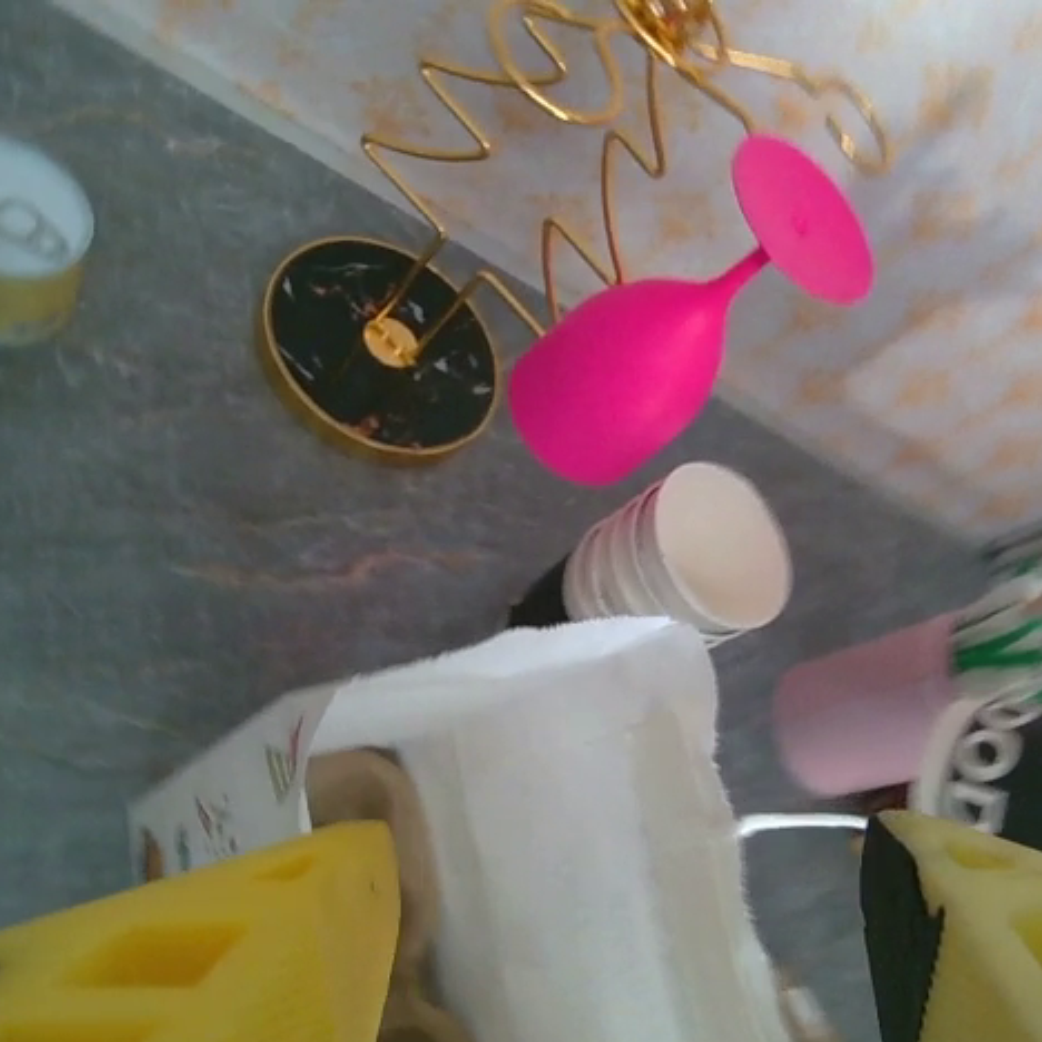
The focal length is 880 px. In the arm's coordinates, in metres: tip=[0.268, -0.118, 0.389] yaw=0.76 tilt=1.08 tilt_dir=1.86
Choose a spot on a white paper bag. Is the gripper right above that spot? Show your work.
White paper bag: pixel (600, 945)
Going straight down, the gripper lands at: (63, 938)
Offset right in the picture ~ 0.141 m
Offset up in the picture ~ -0.004 m
Picture right, in the arm's axes = (cos(yaw), sin(yaw)) = (cos(0.76), sin(0.76)) = (0.725, 0.689)
Picture up, in the arm's axes = (-sin(yaw), cos(yaw)) = (-0.689, 0.725)
Move = offset right * picture right + offset up * picture up = 0.141 * (0.725, 0.689) + (-0.004) * (-0.689, 0.725) = (0.105, 0.094) m
Target = tip + move = (0.268, -0.118) + (0.105, 0.094) = (0.373, -0.024) m
Distance to move = sqrt(0.105**2 + 0.094**2) = 0.141 m
Lined up (within 0.02 m)? 0.141 >= 0.02, so no
